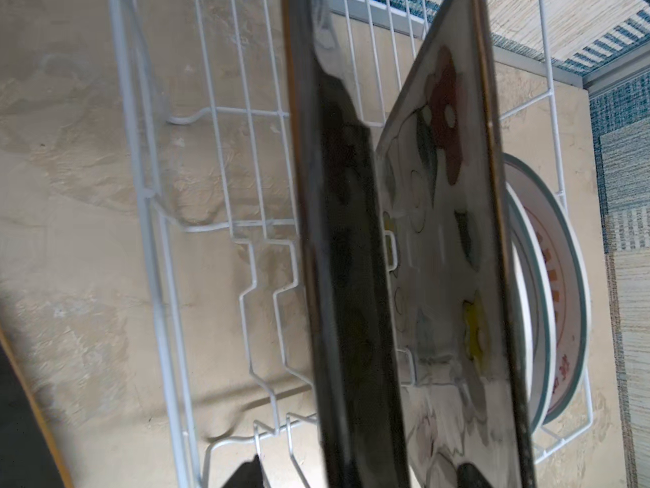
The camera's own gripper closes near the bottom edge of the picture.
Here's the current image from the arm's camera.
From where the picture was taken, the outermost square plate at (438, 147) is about 12.4 centimeters away.
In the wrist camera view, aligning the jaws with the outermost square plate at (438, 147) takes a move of 2.8 centimeters right and 7.7 centimeters up.
